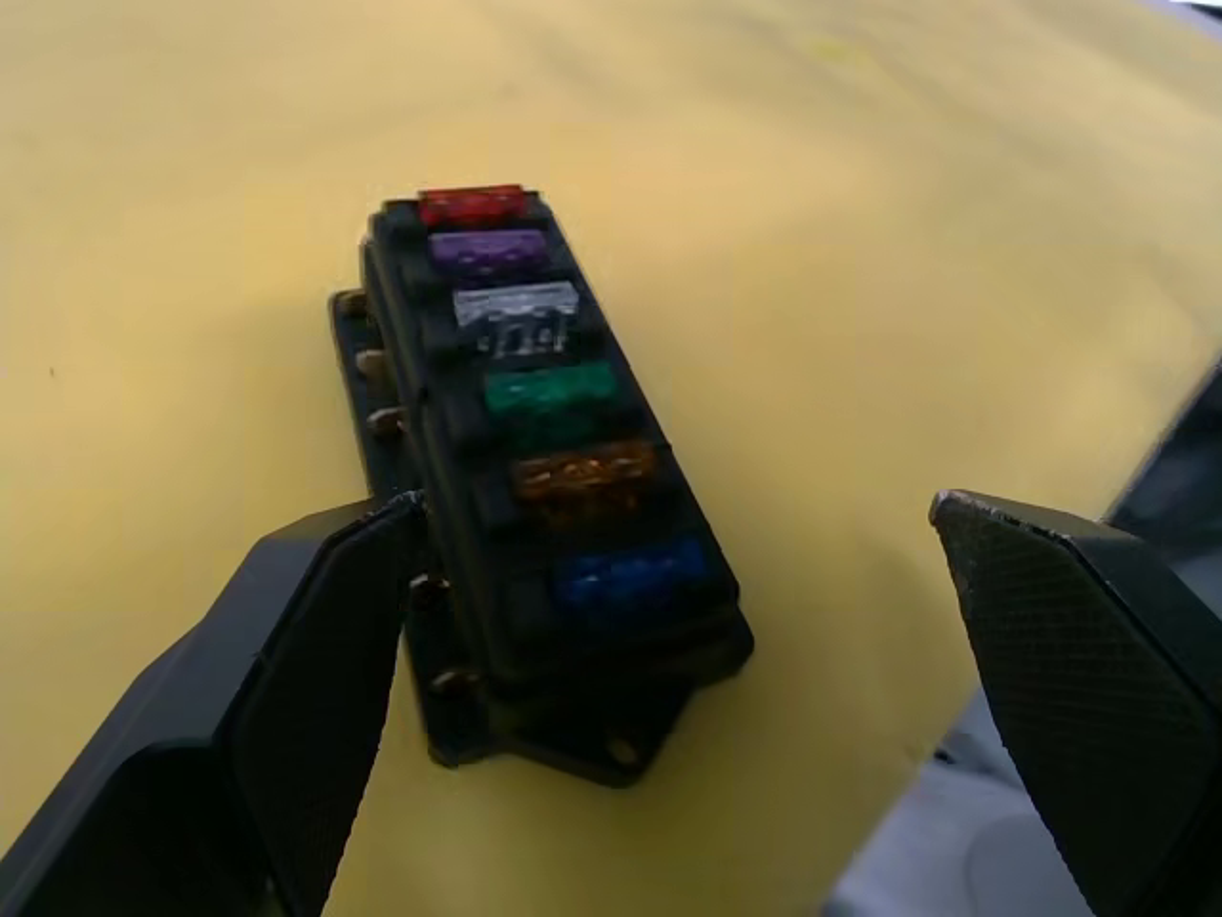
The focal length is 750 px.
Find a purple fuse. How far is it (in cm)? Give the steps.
Location: (506, 253)
Edge pixels: (432, 257), (545, 251)
Size in pixels = sqrt((545 - 432)**2 + (257 - 251)**2) = 113 px
Real size ~ 2.0 cm
Distance from the camera = focal length * real size / size in pixels = 750 * 2.0 / 113 = 13.3 cm
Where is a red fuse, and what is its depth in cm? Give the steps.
Location: (468, 209)
Edge pixels: (418, 210), (525, 203)
Size in pixels = sqrt((525 - 418)**2 + (210 - 203)**2) = 107 px
Real size ~ 2.1 cm
Distance from the camera = focal length * real size / size in pixels = 750 * 2.1 / 107 = 14.7 cm
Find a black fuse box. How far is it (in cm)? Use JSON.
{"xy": [575, 610], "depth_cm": 9.5}
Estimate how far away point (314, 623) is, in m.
0.07
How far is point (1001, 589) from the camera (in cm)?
8.6
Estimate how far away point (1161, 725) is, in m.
0.06
